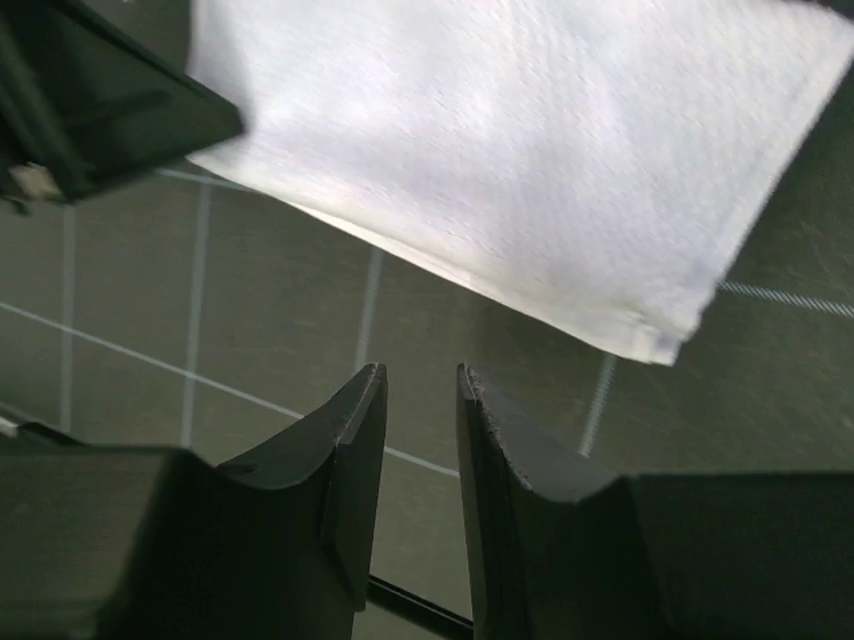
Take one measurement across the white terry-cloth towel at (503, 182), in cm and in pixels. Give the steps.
True size ≈ 21.7 cm
Edge pixels: (236, 182), (775, 182)
Apparent size = 775 - 236 = 539 px
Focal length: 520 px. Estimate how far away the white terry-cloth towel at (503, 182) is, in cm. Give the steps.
Distance from the camera = focal length × true size / apparent size = 520 × 21.7 / 539 = 20.9 cm
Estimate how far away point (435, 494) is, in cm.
24.5
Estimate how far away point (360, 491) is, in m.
0.095
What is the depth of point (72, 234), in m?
0.314
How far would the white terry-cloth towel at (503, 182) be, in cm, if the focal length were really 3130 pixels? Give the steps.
Distance from the camera = focal length × true size / apparent size = 3130 × 21.7 / 539 = 126.0 cm
